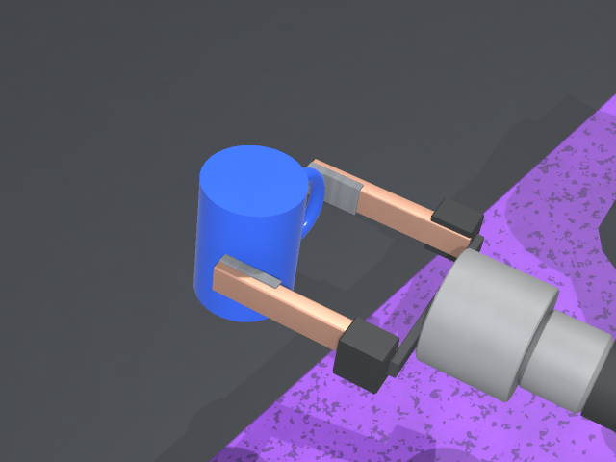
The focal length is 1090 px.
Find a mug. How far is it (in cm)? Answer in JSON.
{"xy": [252, 218], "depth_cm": 62.9}
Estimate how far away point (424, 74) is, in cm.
192.0
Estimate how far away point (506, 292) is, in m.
0.618
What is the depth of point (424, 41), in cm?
196.8
